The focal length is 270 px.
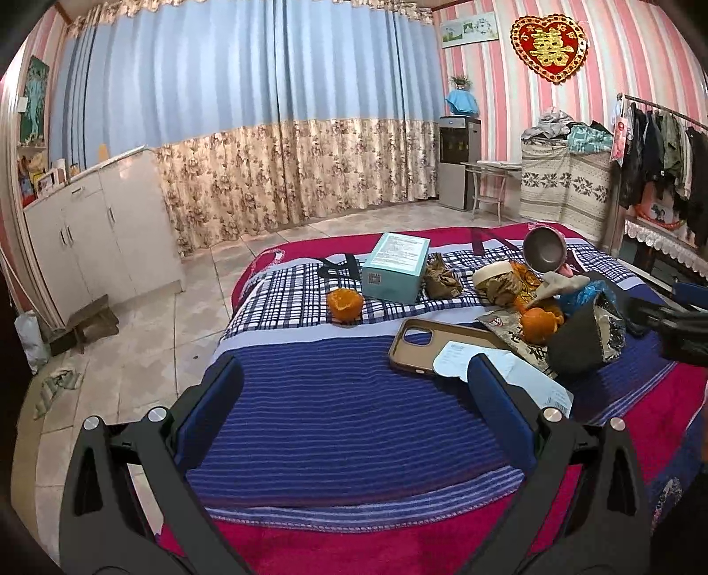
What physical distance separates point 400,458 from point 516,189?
2.600 m

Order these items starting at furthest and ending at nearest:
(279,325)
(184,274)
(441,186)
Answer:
(441,186) → (184,274) → (279,325)

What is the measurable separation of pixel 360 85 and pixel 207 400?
2.791 m

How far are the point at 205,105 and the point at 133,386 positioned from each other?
196.1cm

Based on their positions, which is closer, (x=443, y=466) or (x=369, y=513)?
(x=369, y=513)

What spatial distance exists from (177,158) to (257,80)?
35.24 inches

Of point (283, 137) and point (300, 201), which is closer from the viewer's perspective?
point (283, 137)

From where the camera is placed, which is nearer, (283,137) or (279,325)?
(279,325)

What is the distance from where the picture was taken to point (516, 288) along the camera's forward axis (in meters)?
0.294

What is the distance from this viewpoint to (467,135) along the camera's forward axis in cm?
233.5

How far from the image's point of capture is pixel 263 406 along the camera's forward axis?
0.210 metres

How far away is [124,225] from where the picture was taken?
1.162m

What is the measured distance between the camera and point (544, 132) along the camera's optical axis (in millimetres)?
1458

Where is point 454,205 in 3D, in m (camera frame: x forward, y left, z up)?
(2.771, -1.097, 0.823)

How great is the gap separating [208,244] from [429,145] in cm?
246.9

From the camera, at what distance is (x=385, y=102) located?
2.300 meters

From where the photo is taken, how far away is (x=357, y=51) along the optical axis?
1933 mm

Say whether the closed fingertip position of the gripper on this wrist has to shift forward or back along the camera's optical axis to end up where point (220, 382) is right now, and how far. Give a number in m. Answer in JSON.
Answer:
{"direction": "back", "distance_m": 0.045}

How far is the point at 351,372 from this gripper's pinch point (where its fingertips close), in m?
0.125

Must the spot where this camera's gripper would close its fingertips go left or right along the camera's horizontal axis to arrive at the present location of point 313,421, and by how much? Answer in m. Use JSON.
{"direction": "left", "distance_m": 0.032}

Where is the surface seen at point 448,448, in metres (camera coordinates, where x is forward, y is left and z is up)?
(0.169, -0.071, -0.126)

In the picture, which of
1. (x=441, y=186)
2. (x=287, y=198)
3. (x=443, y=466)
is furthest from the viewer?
(x=441, y=186)

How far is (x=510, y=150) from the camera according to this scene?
222.2 centimetres

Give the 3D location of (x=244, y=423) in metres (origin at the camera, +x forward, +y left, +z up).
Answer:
(0.192, 0.091, -0.118)

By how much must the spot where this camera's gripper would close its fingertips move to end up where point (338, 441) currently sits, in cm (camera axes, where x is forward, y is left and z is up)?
(5.2, 1.1, -8.7)

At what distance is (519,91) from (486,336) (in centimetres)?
287.6

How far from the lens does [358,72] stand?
2040mm
